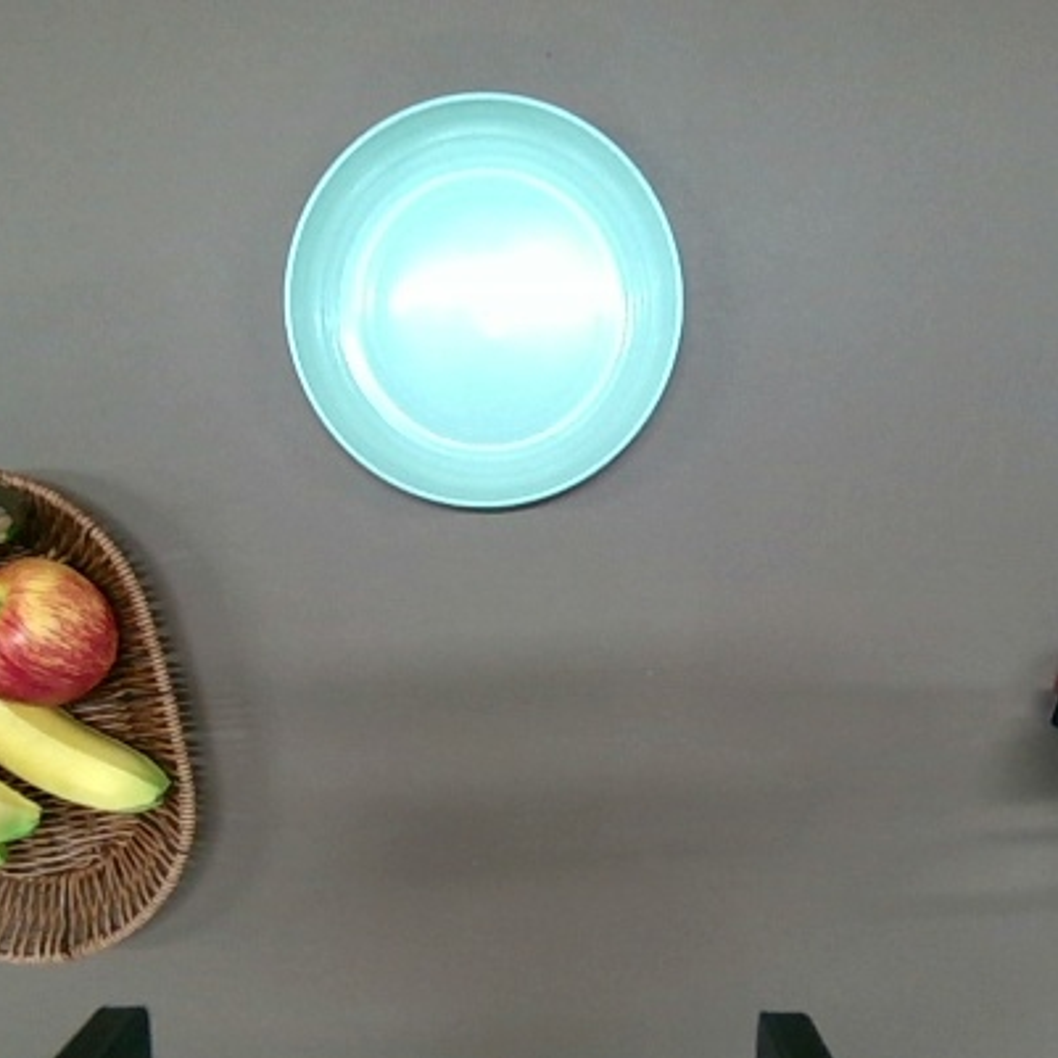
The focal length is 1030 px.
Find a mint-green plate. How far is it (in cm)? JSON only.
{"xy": [484, 299], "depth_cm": 52.0}
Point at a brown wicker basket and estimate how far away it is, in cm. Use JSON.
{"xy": [135, 845], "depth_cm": 57.1}
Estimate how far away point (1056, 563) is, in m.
0.54
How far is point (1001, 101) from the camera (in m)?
0.50
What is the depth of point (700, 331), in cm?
52.7
